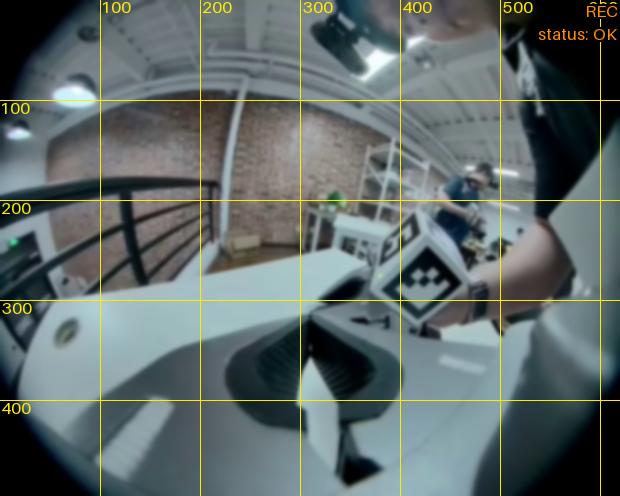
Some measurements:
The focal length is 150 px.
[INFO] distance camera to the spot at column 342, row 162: 7.2 ft.
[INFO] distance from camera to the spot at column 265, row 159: 6.1 ft.
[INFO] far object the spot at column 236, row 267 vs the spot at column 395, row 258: The spot at column 236, row 267.
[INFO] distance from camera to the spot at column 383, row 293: 0.4 ft.
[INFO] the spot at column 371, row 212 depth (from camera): 8.7 ft.
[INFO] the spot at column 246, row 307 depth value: 0.7 ft.
